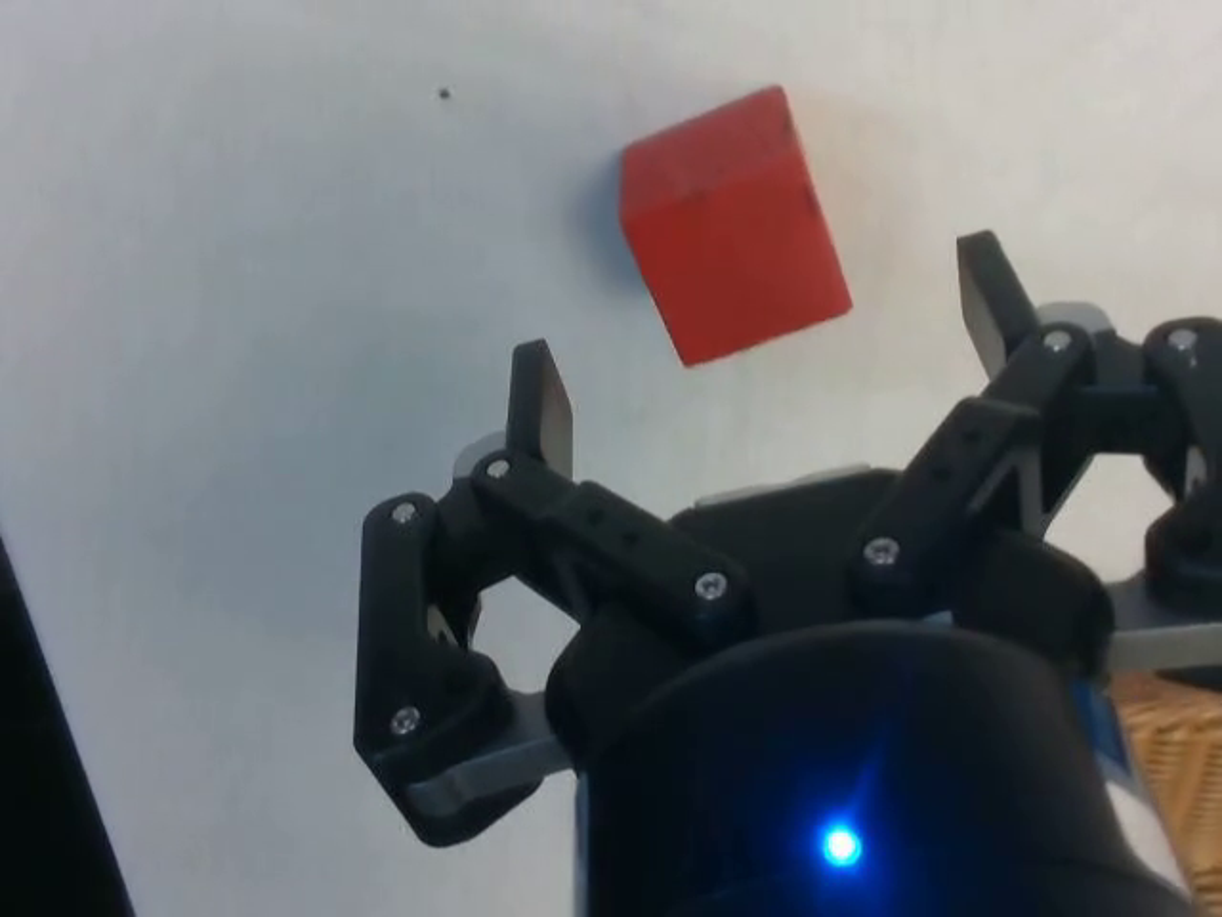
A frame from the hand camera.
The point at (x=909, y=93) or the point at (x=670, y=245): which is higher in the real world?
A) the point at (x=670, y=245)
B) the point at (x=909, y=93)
A)
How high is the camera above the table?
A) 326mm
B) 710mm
A)
